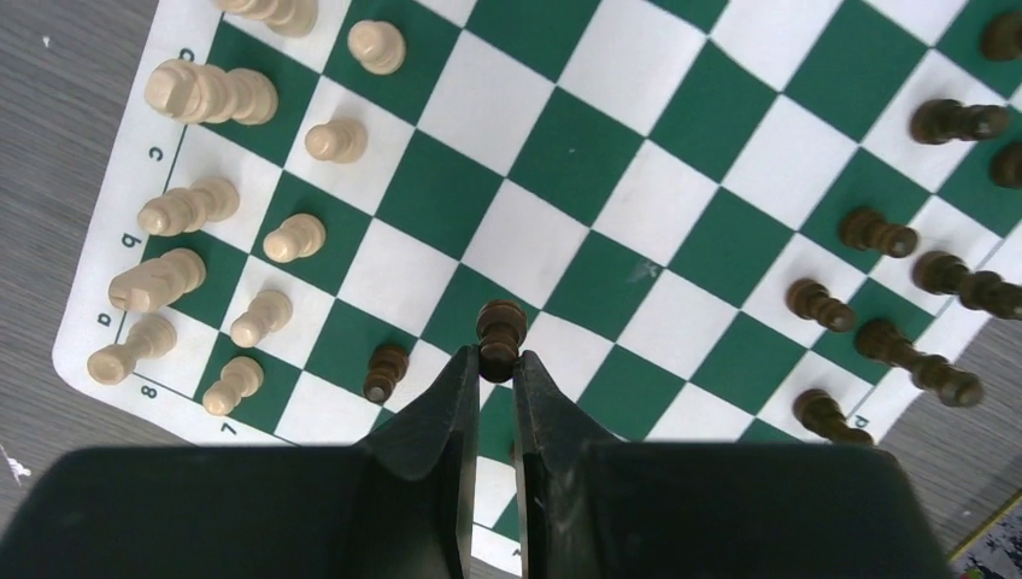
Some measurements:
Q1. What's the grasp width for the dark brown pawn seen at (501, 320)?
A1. 0.013 m

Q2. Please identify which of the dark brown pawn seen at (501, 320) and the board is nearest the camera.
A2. The dark brown pawn

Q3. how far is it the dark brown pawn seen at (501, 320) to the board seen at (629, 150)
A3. 0.085 m

